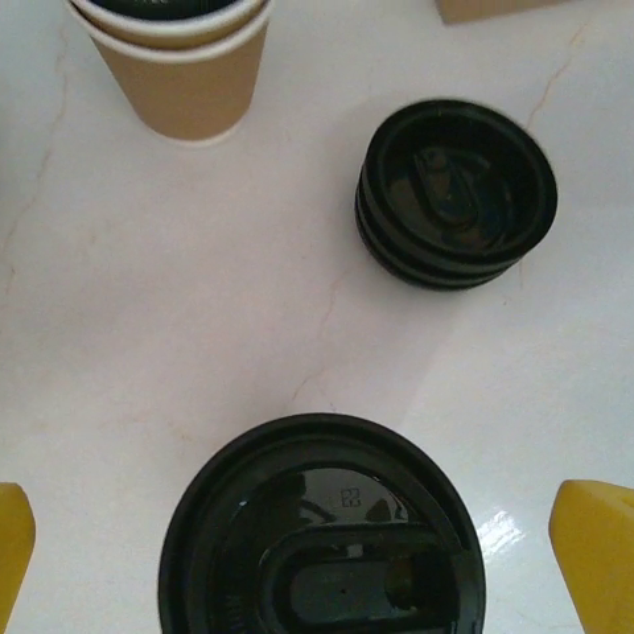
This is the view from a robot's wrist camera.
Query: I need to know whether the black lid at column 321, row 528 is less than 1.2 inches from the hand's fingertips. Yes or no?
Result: No.
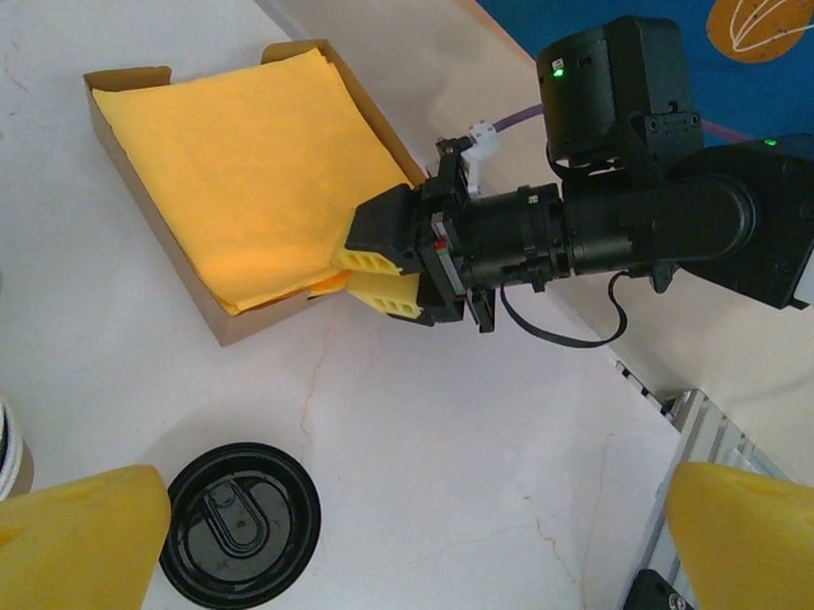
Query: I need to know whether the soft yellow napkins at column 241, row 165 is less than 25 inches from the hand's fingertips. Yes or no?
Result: Yes.
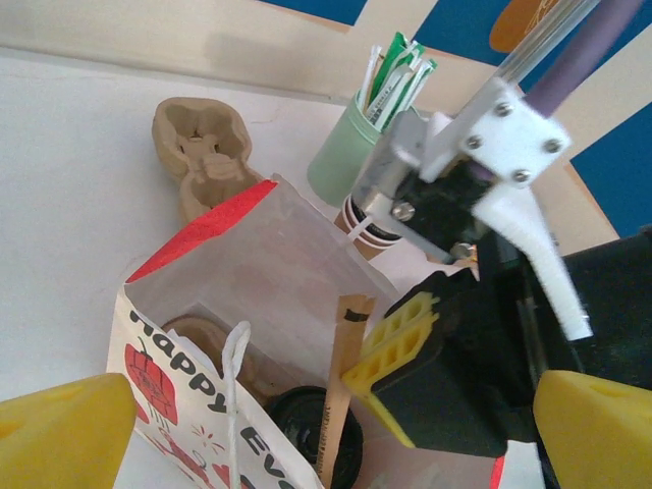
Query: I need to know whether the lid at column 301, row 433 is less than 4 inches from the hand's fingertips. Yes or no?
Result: No.
